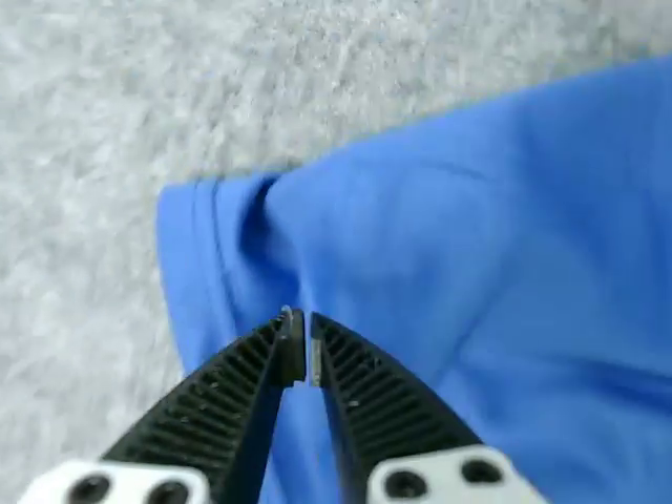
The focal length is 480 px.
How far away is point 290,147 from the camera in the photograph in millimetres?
154

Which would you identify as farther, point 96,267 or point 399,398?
point 96,267

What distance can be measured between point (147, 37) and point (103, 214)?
5.8 centimetres

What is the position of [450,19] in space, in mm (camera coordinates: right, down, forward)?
(39, -70, 149)

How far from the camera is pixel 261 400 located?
98mm

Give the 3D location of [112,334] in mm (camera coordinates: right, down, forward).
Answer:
(-72, 30, 164)

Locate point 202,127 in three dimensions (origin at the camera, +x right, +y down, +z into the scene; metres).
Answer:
(-0.039, -0.038, 0.154)

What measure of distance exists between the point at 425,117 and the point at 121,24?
100mm

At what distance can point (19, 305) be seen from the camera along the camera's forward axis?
163mm

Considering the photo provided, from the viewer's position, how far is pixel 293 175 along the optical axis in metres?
0.150

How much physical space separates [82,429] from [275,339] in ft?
0.335

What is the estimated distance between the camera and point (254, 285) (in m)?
0.152

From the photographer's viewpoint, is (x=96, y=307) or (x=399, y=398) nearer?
(x=399, y=398)

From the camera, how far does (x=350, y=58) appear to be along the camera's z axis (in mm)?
150

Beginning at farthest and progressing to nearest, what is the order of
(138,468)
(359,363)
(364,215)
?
(364,215) → (359,363) → (138,468)

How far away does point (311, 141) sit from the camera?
15.4 centimetres

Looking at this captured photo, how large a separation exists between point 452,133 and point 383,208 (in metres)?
0.031

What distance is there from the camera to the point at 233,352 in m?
0.107

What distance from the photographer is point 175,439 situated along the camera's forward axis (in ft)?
0.272

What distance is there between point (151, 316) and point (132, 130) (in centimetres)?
6.2

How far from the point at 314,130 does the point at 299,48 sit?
25mm

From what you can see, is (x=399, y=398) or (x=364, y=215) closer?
(x=399, y=398)

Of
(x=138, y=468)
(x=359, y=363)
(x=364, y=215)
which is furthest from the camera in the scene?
(x=364, y=215)
